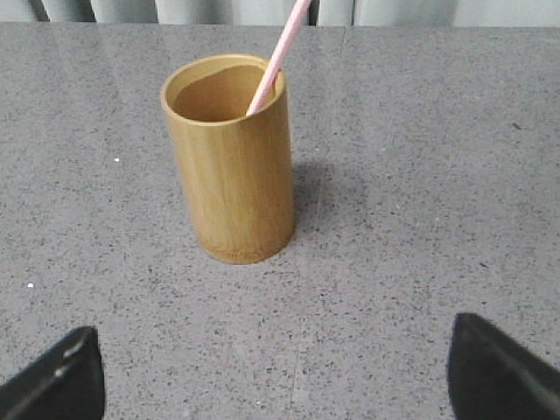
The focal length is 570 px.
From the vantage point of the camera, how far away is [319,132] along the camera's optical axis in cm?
53.6

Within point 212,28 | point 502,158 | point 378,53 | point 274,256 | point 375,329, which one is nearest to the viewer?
point 375,329

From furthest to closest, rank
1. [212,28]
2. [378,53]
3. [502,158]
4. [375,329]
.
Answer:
[212,28] > [378,53] > [502,158] > [375,329]

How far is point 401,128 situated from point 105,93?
30.8 centimetres

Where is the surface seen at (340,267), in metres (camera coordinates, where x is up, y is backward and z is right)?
(-0.042, -0.418, 0.044)

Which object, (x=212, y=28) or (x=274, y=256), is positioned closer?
(x=274, y=256)

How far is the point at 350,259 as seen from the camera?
0.422 m

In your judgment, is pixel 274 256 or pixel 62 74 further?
pixel 62 74

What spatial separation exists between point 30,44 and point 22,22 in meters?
0.068

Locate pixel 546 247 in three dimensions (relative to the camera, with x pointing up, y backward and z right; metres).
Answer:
(-0.027, -0.421, 0.193)

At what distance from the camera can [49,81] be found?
627 mm

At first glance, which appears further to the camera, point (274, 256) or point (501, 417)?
point (274, 256)

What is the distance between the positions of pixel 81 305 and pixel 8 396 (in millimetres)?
339

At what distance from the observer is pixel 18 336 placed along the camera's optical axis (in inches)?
15.43

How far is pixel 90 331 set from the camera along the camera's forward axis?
0.111 meters

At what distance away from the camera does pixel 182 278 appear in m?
0.419

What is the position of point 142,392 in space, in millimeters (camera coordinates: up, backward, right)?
(-113, -357, -85)

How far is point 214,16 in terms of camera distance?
0.727 metres

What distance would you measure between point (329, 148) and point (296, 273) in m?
0.147

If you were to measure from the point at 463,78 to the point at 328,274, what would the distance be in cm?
28.8

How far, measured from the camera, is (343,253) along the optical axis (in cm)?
42.7

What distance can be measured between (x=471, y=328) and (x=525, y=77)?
53.8cm

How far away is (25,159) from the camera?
0.532 metres
